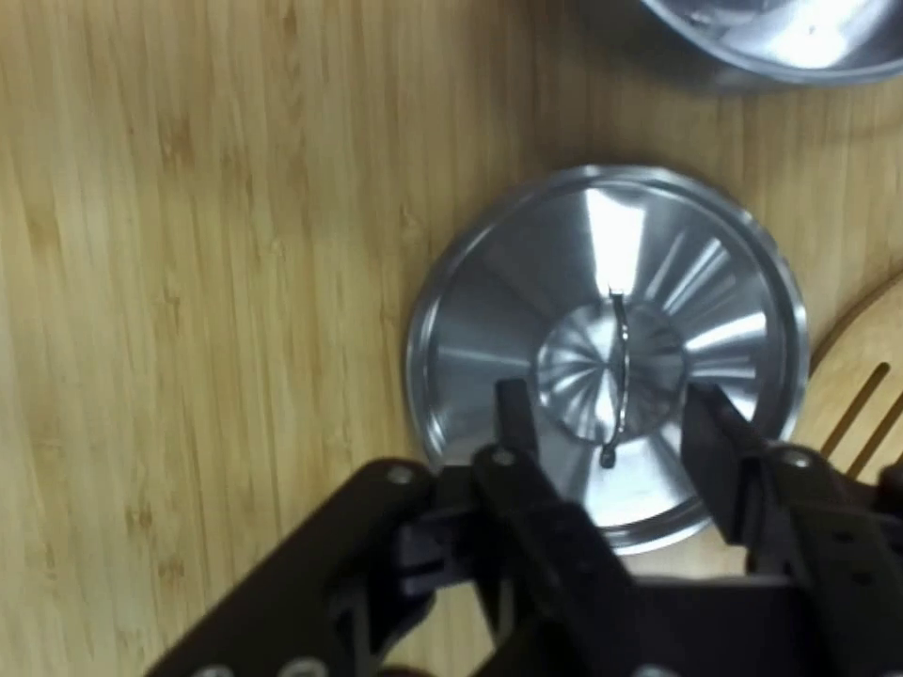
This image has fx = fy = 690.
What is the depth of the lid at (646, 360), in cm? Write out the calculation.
Real size: about 12.0 cm
Edge pixels: (437, 262), (792, 430)
Size in the image = sqrt((792 - 437)^2 + (430 - 262)^2) = 393 px
Depth = focal length * real size / size in the image = 690 * 12.0 / 393 = 21.1 cm
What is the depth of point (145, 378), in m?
0.21
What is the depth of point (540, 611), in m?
0.09
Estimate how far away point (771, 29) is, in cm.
19.4
